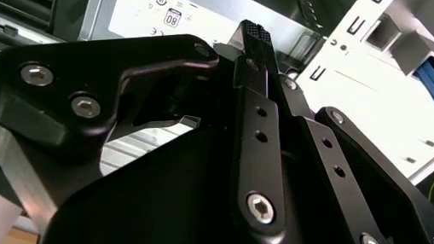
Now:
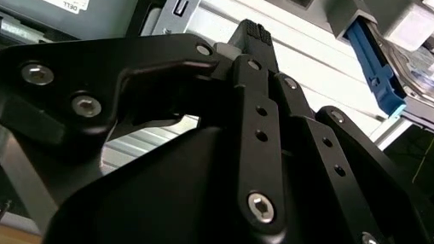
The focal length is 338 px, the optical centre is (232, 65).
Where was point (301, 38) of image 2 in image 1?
[364, 71]
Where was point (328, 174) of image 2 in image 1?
on the gripper
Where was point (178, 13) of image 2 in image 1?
[314, 78]
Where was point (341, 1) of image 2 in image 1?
[408, 39]
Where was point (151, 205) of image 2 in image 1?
on the gripper
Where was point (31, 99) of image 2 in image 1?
on the gripper
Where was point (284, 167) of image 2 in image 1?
on the gripper
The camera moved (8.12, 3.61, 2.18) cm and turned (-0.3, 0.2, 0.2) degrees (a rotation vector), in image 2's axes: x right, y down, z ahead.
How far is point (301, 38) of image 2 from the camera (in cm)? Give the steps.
Match in image 1: (364, 71)
Lens distortion: small
Without the rotation = (364, 71) rotated by (0.3, -0.2, -0.2) degrees = (363, 69)
Shift in x = 363 − 301 = 62 px
Pixels from centre = 363 − 232 = 131 px
Depth = (focal length × move right − pixels from centre × move ahead) ÷ shift = (338 × 8.12 − 131 × 2.18) ÷ 62 = (2744.56 − 285.58) ÷ 62 = 2458.98 ÷ 62 = 39.7 cm
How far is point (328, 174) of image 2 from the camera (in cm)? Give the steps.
Match in image 1: it moves with the camera, so can't triangulate
Depth by eye ≈ 8.1 cm
